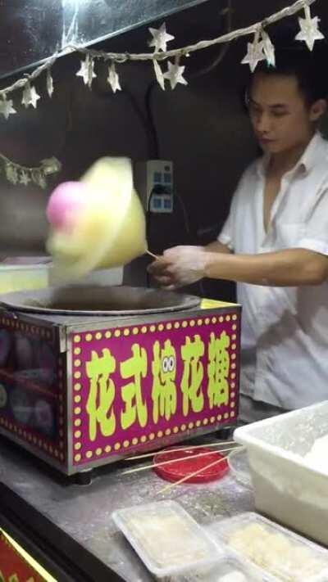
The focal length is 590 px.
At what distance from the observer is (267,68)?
143cm

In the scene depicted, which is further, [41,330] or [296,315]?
[296,315]

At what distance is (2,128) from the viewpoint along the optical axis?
1.68 metres

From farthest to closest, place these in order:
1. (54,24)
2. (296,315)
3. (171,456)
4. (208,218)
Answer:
1. (208,218)
2. (296,315)
3. (54,24)
4. (171,456)

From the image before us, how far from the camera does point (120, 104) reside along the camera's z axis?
73.8 inches

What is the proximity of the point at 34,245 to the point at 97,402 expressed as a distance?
3.02 feet

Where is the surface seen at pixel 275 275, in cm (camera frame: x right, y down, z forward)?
(25, -4, 135)

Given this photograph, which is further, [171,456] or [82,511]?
[171,456]

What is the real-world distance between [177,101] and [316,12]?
0.54 meters

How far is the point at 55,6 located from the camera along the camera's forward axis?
125 centimetres

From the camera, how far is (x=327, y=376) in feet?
4.81

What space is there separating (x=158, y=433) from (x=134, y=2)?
2.52ft

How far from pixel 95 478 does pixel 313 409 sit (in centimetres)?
38

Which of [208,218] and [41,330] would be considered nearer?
[41,330]

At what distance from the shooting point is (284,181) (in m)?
1.50

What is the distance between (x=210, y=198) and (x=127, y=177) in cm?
108

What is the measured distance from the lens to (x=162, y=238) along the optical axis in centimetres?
197

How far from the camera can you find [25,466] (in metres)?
1.03

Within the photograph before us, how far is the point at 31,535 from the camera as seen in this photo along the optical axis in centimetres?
91

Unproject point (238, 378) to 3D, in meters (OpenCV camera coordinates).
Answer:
(0.14, 0.17, 1.11)

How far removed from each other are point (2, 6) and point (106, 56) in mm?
371

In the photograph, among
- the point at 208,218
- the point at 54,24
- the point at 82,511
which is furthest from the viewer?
the point at 208,218

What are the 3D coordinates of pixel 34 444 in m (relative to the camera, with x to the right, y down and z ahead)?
(-0.22, 0.26, 0.99)
